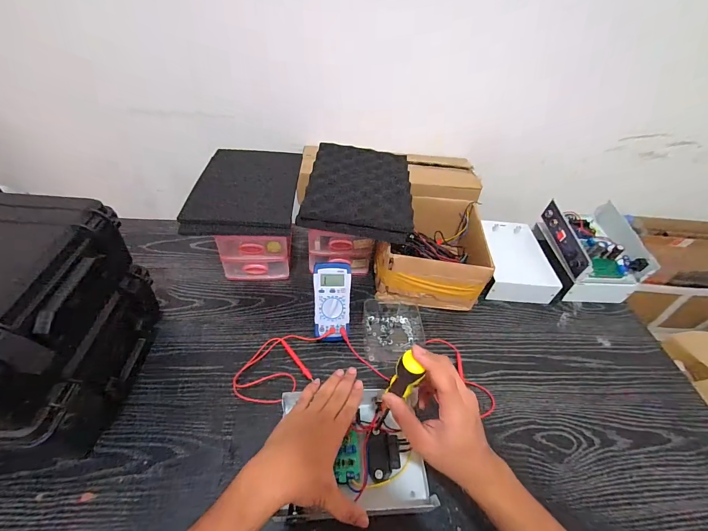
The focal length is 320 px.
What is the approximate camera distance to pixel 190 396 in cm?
50.1

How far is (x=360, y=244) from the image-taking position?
2.104 ft

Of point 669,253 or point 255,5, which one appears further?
point 669,253

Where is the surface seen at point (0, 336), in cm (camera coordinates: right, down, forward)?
(-32.4, 6.5, 29.1)

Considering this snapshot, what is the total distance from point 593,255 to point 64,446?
993mm

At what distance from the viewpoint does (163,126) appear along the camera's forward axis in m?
1.21

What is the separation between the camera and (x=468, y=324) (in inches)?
24.85

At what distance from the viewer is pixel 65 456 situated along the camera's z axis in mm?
423

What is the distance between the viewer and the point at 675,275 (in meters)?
1.39

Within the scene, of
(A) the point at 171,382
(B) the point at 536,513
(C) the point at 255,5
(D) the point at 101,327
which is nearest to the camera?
(B) the point at 536,513

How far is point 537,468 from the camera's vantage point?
1.570ft

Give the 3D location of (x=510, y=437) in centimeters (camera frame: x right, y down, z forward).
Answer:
(25.0, 27.4, 50.4)

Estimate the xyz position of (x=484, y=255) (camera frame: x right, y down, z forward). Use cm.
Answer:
(25.1, -2.0, 61.0)

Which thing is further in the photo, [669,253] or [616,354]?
[669,253]

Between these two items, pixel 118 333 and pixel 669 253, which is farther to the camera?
pixel 669 253

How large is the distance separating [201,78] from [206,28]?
6.52 inches

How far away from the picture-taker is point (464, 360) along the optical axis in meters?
0.59

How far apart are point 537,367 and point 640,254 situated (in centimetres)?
34.3

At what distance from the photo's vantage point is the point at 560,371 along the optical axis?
0.59m

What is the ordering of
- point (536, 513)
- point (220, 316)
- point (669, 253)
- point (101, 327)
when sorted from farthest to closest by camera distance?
point (669, 253)
point (220, 316)
point (101, 327)
point (536, 513)

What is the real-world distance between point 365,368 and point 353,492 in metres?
0.19

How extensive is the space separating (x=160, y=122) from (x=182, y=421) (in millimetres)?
1158

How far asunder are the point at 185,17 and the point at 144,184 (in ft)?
2.00
